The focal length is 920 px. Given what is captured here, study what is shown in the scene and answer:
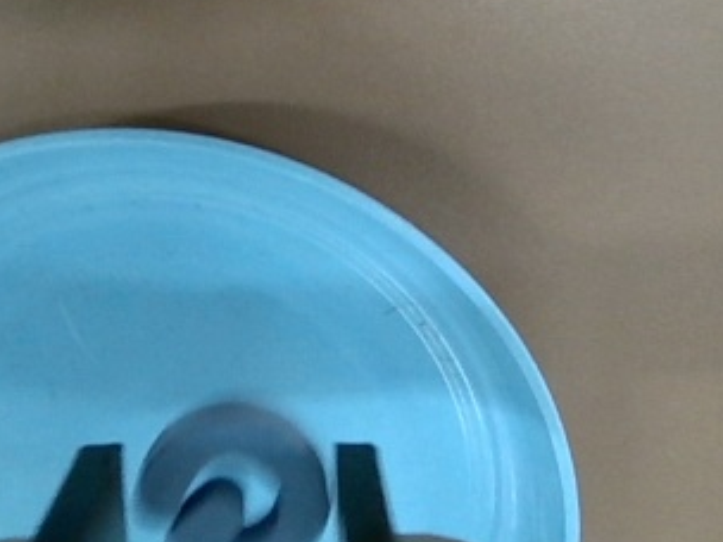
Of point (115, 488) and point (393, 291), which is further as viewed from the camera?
point (393, 291)

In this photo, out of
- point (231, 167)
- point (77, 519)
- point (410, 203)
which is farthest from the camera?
point (410, 203)

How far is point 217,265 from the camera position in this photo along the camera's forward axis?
0.692 ft

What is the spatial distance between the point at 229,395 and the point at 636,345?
98 mm

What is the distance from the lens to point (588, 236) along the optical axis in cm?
21.8

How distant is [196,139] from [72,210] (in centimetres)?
3.8

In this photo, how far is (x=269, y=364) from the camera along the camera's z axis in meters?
0.223

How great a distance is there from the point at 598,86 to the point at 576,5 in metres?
0.019

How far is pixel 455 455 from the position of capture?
0.742 ft

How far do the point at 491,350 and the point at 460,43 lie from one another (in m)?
0.068

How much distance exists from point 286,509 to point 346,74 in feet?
0.328

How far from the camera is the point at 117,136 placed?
185mm

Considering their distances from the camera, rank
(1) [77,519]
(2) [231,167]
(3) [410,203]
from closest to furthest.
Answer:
(1) [77,519]
(2) [231,167]
(3) [410,203]

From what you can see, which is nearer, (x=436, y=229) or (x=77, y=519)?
(x=77, y=519)

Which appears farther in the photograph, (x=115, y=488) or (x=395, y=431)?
(x=395, y=431)

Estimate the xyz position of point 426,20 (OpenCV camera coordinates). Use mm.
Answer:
(14, -55, 199)

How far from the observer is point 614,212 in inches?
8.51

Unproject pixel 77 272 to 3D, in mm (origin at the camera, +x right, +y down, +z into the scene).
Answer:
(-67, 0, 214)

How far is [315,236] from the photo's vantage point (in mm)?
205

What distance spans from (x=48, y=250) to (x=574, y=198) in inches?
4.80

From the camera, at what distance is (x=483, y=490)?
0.227 metres

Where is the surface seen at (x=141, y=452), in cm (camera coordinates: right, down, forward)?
(-5.5, 4.5, 23.2)

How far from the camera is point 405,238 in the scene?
197mm
